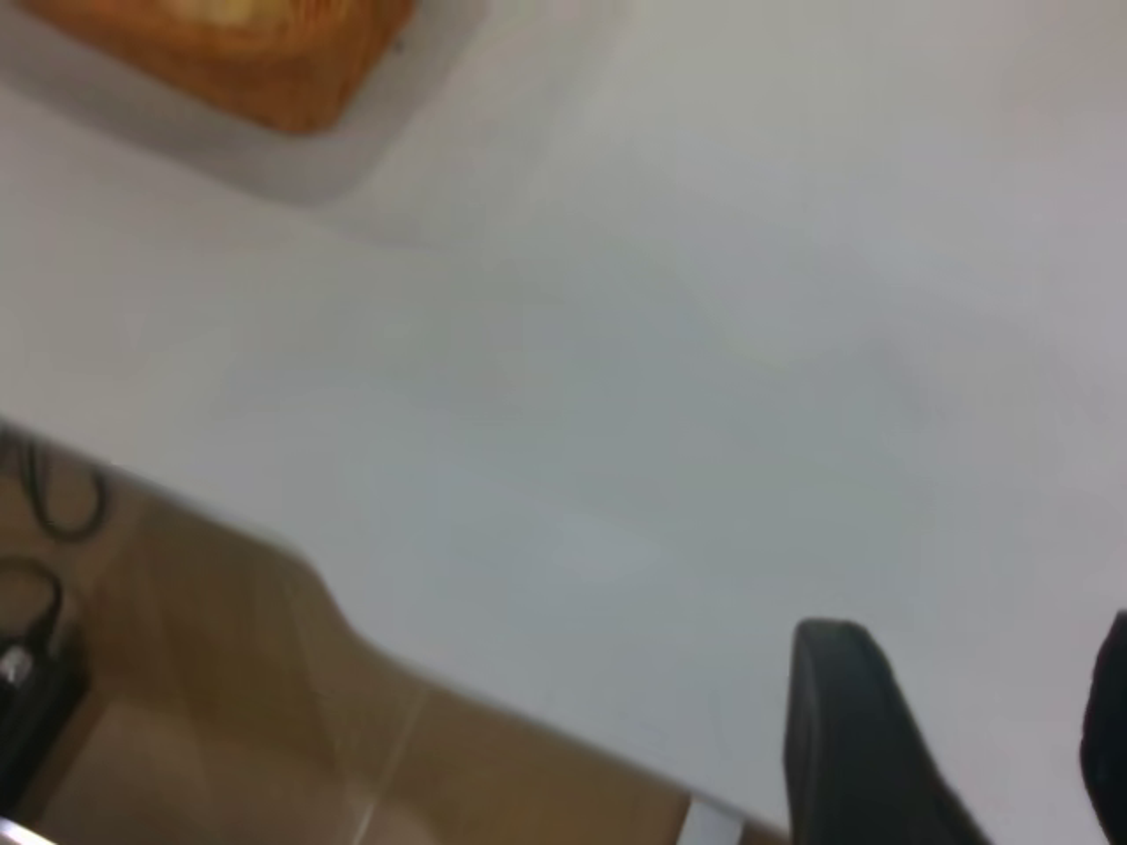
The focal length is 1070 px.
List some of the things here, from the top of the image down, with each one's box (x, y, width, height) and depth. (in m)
brown wicker basket: [23, 0, 389, 132]; 0.440 m
black cable: [0, 555, 63, 100]; 1.298 m

